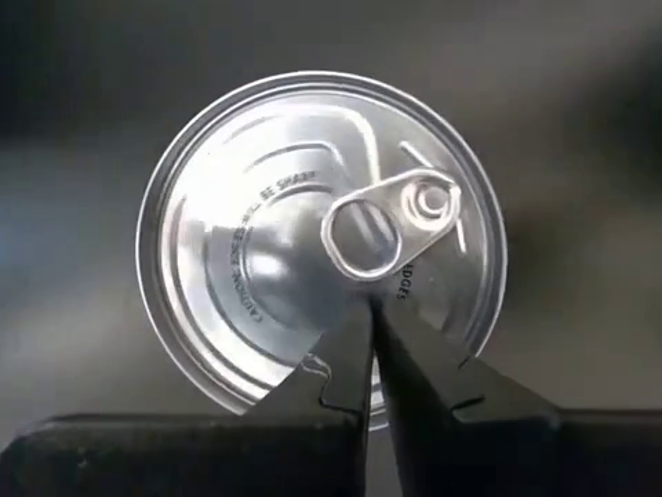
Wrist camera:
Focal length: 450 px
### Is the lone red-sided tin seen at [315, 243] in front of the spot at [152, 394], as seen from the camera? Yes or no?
Yes

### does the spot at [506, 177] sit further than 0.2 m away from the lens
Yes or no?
No

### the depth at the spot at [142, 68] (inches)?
Approx. 4.8 in

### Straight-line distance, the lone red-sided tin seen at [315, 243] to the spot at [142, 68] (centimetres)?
Approx. 6.8 cm

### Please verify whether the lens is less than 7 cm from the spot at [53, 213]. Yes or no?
No

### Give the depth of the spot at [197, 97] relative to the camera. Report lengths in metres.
Approx. 0.123 m

